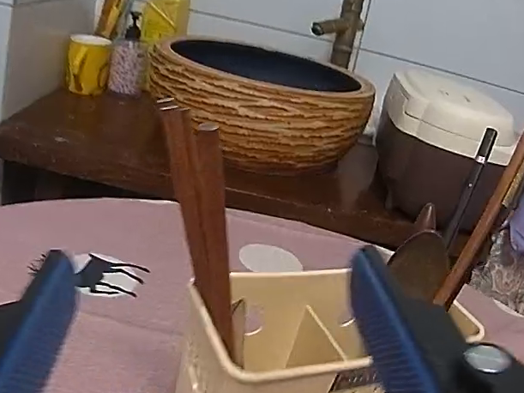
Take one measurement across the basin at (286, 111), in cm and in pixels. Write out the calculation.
Physical size ≈ 33.7 cm
Edge pixels: (149, 82), (359, 134)
Size in the image = sqrt((359 - 149)^2 + (134 - 82)^2) = 216 px
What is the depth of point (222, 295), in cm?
22.7
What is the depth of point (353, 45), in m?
1.037
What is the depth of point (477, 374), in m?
0.069
